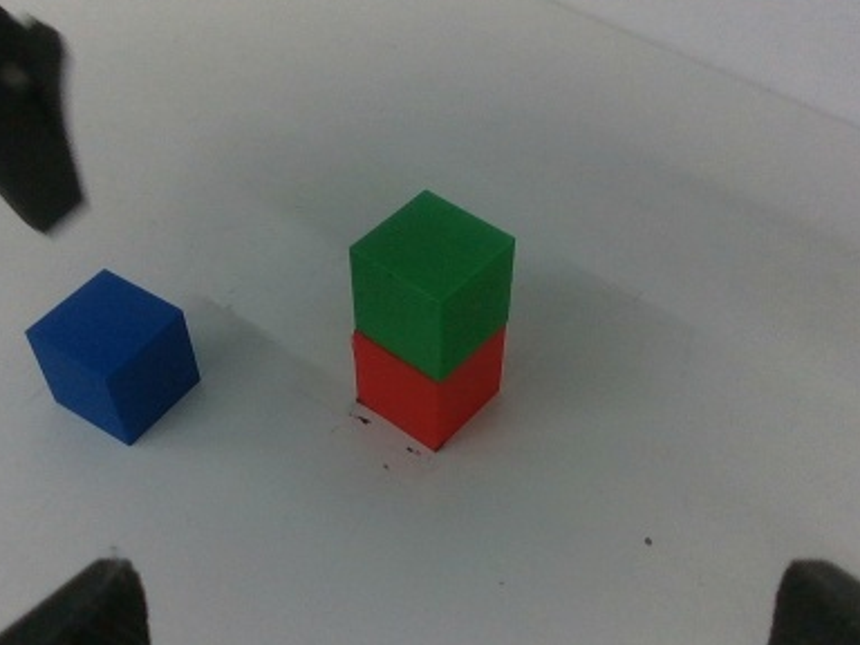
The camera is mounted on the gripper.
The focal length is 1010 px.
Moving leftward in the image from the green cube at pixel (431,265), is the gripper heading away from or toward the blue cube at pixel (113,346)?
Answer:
toward
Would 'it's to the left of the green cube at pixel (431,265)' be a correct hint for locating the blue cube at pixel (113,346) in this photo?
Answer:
yes
